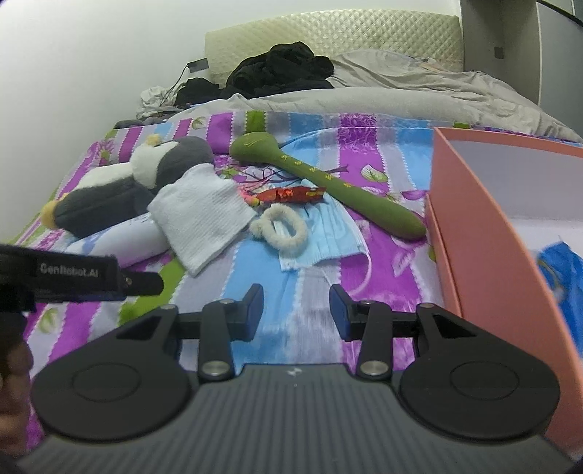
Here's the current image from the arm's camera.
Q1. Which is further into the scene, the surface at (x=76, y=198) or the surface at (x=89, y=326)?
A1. The surface at (x=76, y=198), it's more distant.

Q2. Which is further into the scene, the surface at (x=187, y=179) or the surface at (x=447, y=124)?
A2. The surface at (x=447, y=124), it's more distant.

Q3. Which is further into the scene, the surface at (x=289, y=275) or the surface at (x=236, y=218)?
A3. The surface at (x=236, y=218), it's more distant.

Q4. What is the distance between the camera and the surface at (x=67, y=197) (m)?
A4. Depth: 0.311 metres.

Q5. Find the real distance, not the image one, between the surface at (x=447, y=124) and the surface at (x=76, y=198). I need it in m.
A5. 0.715 metres or so.

